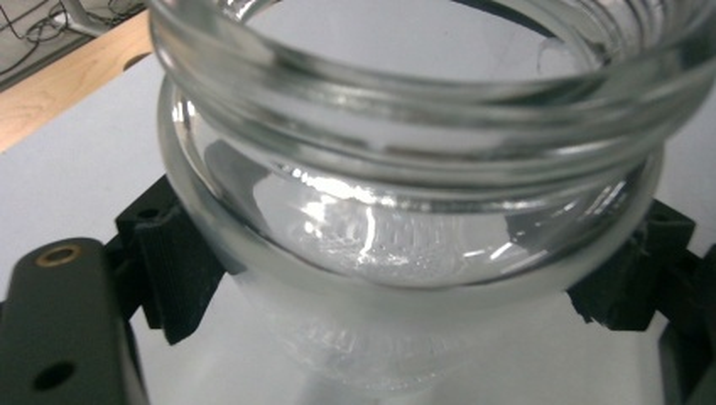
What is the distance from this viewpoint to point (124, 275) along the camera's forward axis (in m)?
0.070

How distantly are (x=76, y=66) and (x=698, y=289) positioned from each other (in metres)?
0.454

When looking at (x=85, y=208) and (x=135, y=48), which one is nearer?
(x=85, y=208)

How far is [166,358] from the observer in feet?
0.587

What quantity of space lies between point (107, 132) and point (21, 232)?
9.0 cm

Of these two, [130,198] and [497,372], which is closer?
[497,372]

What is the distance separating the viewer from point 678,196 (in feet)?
0.836

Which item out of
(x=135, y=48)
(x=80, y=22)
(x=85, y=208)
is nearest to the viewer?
(x=85, y=208)

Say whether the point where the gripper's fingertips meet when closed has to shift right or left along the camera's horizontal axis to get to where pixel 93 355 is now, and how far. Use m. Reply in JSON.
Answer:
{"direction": "left", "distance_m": 0.041}

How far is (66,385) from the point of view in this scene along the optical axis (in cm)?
4.6

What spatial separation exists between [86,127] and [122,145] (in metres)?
0.039

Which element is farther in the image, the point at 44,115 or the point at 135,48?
the point at 135,48

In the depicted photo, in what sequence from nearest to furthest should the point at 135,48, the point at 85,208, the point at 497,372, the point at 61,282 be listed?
the point at 61,282 → the point at 497,372 → the point at 85,208 → the point at 135,48

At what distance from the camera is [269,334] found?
0.188 meters

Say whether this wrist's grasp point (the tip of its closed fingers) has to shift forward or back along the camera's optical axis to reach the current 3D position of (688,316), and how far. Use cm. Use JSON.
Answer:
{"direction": "back", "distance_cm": 4.4}

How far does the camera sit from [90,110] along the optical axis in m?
0.286

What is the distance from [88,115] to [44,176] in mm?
63

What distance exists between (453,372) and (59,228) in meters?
0.241

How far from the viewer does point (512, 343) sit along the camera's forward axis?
0.189 meters

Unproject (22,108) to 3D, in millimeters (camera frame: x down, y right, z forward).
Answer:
(-83, -297, 322)

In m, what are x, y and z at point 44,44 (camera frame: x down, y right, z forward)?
(-0.683, -1.351, 1.570)

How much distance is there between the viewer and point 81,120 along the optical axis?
279 mm

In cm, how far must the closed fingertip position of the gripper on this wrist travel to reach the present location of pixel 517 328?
13.8

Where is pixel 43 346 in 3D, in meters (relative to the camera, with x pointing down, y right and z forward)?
(0.020, -0.043, 0.050)

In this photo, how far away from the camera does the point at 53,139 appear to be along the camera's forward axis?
10.52 inches

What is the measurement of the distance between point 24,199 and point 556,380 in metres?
0.329

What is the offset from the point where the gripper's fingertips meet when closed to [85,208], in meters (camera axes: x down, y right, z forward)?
(0.008, -0.178, 0.123)
